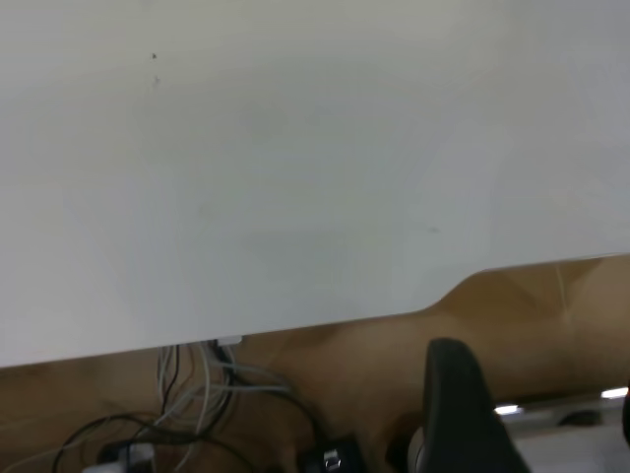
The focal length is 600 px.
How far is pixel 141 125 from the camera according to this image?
0.485 metres

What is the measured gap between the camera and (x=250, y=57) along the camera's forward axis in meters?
0.490

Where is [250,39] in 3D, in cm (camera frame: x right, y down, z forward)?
(-5.8, -16.6, 49.3)

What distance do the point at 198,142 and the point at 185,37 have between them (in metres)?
0.089

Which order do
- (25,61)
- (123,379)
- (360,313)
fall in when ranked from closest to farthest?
(360,313) → (25,61) → (123,379)

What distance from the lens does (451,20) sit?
48.9 centimetres

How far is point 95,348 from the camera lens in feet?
1.516

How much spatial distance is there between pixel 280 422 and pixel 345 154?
88.0 centimetres

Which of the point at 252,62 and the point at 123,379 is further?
the point at 123,379

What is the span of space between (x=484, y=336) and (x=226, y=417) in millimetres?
547

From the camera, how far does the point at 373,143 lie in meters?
0.477

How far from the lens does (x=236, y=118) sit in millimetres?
484

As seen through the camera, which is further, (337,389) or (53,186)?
(337,389)

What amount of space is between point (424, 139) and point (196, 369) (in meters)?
0.860

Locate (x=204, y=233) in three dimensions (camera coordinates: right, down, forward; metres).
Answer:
(-0.092, -0.008, 0.472)

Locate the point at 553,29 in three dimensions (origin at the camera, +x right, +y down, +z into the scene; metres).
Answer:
(0.185, -0.171, 0.485)

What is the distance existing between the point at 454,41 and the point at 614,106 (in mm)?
134

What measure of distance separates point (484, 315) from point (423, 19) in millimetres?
839

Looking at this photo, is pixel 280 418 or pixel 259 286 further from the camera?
pixel 280 418

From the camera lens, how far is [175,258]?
46.9 centimetres

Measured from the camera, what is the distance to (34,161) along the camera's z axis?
48.4cm

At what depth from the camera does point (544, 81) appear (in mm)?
479

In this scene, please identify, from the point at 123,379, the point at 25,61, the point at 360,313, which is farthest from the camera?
the point at 123,379
